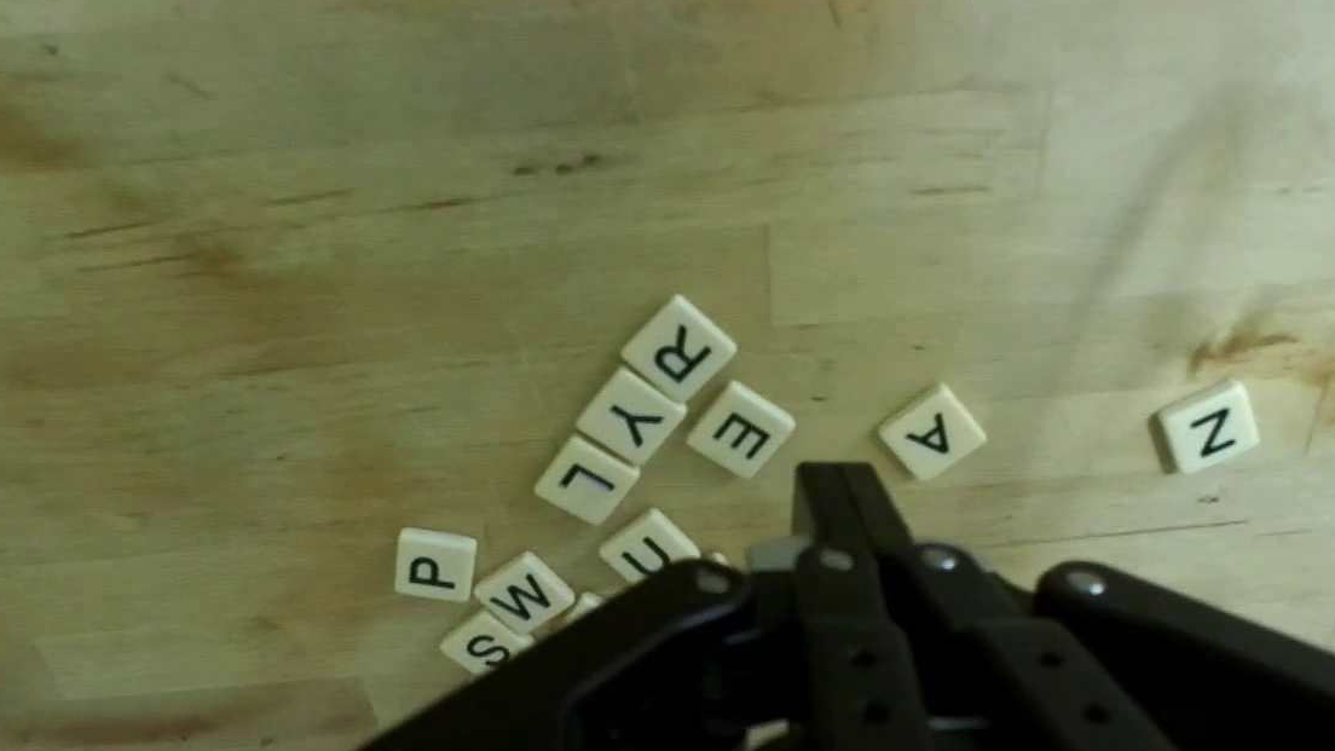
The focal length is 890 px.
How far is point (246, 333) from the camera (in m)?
0.193
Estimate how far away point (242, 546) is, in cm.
22.1
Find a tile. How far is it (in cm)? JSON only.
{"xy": [934, 432], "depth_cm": 20.8}
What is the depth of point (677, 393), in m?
0.198
